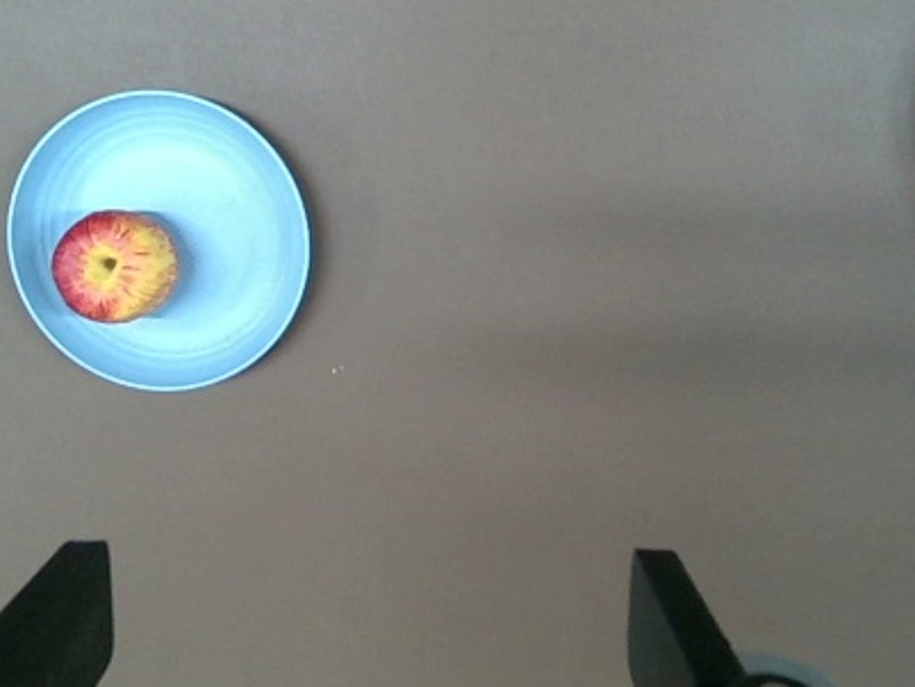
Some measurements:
Q1. Wider than 300 millimetres? I mean the blue plate.
[1] Yes
[2] No
A1. 2

Q2. How wide must the gripper open to fit around the red-and-yellow apple seen at [114, 262]?
[1] 75 millimetres
[2] 36 millimetres
A2. 1

